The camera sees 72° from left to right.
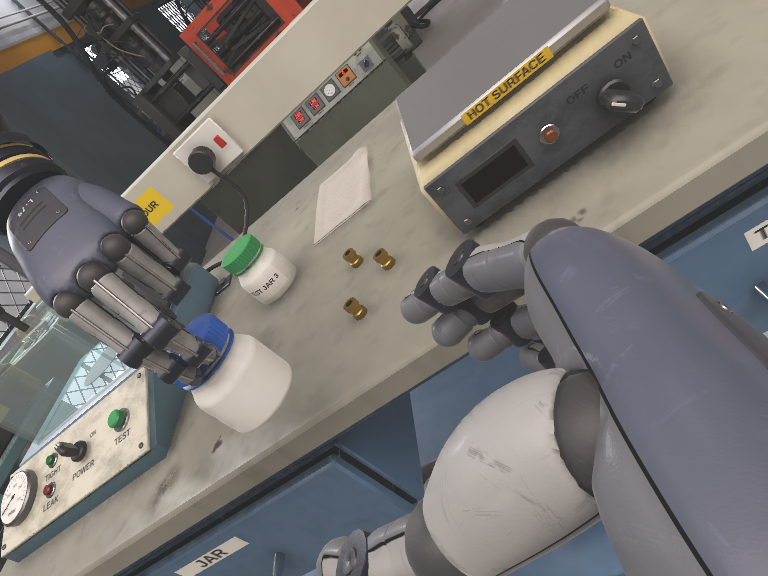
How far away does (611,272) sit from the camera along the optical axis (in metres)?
0.11

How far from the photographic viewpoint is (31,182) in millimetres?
341

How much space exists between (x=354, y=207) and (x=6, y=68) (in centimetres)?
492.5

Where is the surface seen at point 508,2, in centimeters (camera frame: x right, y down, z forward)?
(12.1, -27.7, 51.2)

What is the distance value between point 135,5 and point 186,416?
8.02m

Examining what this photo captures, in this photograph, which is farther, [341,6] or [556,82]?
[341,6]

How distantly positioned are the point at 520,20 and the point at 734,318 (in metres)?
0.44

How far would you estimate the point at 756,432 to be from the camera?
7.1 centimetres

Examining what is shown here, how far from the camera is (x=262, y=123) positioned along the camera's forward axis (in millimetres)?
839

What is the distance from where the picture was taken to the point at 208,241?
16.651 ft

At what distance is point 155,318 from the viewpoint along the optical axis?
305mm

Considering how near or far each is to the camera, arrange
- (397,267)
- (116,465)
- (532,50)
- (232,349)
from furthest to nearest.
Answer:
(116,465), (397,267), (532,50), (232,349)

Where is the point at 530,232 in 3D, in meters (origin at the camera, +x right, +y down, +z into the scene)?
(0.040, -0.015, 0.144)

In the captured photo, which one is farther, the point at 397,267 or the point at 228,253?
the point at 228,253

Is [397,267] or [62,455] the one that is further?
[62,455]

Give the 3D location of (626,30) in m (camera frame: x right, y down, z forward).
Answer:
(0.168, -0.178, 0.366)

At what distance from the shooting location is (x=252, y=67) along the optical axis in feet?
2.59

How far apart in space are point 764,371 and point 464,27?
4.28 meters

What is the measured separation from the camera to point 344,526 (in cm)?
55.9

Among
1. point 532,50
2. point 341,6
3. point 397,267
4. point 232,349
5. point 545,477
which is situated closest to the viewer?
point 545,477

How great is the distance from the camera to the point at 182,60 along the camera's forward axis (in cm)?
577.9

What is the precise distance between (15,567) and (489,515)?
0.85 meters

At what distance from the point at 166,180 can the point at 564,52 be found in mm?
694
